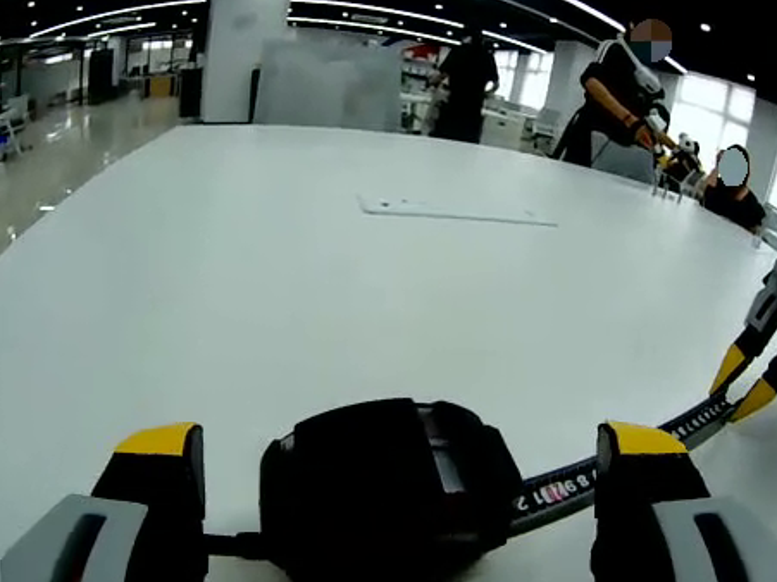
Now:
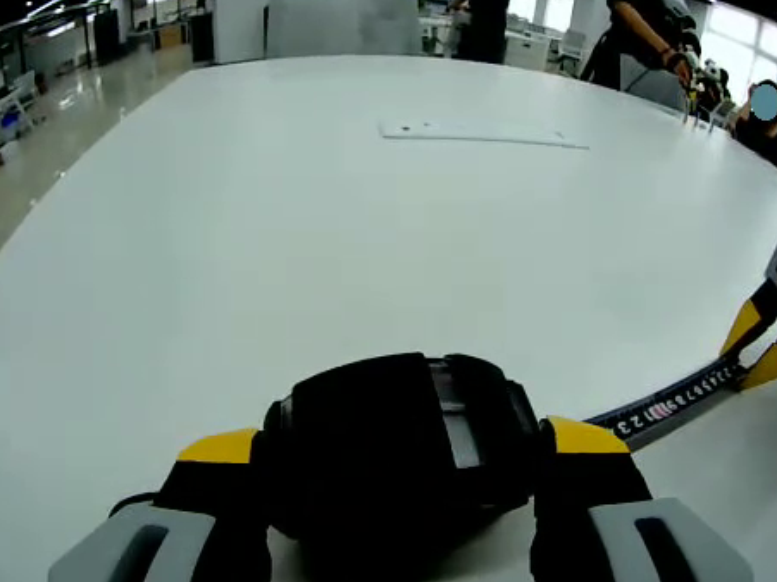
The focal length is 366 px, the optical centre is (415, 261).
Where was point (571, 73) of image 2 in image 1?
[544, 151]
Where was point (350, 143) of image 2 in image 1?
[332, 215]
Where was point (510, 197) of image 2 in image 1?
[483, 271]
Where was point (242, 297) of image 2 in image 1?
[226, 351]
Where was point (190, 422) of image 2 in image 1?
hidden
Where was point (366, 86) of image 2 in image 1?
[347, 160]
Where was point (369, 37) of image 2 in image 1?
[352, 109]
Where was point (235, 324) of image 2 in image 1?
[219, 376]
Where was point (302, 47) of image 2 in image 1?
[288, 115]
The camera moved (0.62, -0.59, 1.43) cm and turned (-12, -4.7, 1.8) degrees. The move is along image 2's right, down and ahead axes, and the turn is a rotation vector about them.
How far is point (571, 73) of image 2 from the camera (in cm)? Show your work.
Same point in image 1: (544, 151)
Lens distortion: too large to triangulate
Depth ≈ 406.4 cm
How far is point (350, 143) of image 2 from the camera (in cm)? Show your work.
Same point in image 1: (332, 215)
Lens distortion: small
Without the rotation = (332, 215) rotated by (12, 4.7, -1.8) degrees = (357, 137)
Parallax in x = 357 - 350 = 7 px, too small to triangulate
Depth ≈ 37.9 cm
